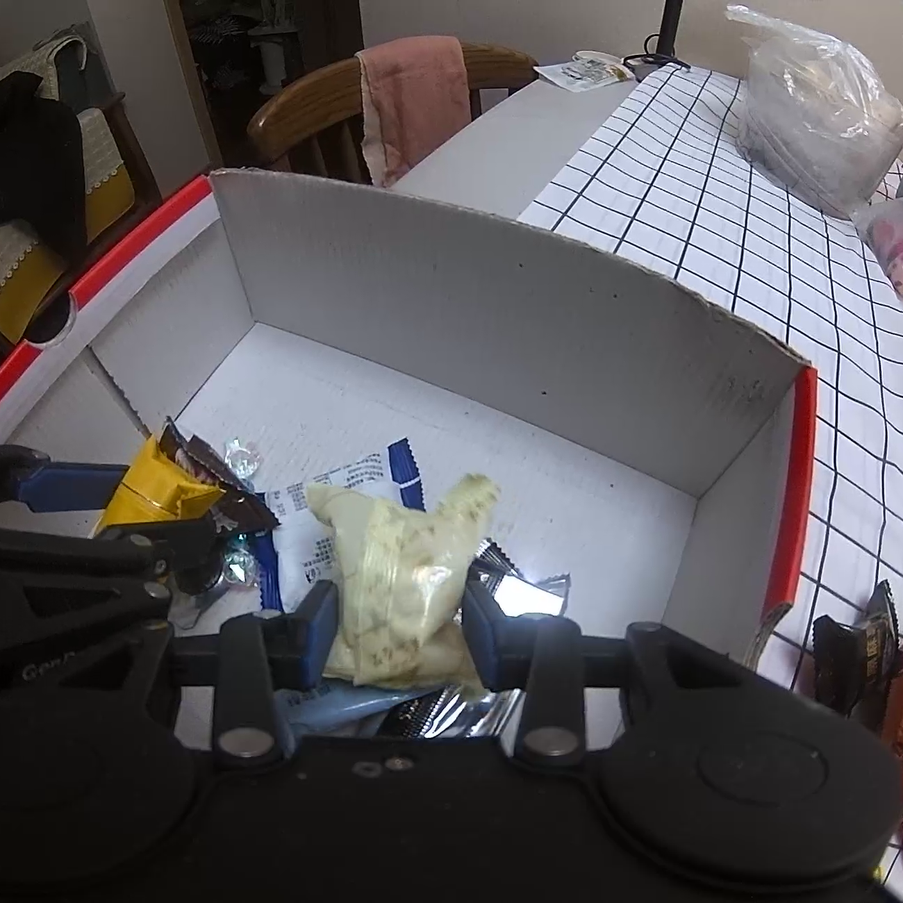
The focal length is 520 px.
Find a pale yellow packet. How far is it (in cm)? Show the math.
Pixel: (398, 571)
Endpoints: (386, 687), (401, 505)
Apparent size = sqrt((401 - 386)**2 + (687 - 505)**2) = 183 px
Actual size ~ 5.1 cm
Distance = focal length * actual size / apparent size = 520 * 5.1 / 183 = 14.5 cm
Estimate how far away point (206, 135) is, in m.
1.631
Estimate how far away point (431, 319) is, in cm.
22.9
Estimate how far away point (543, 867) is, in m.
0.037
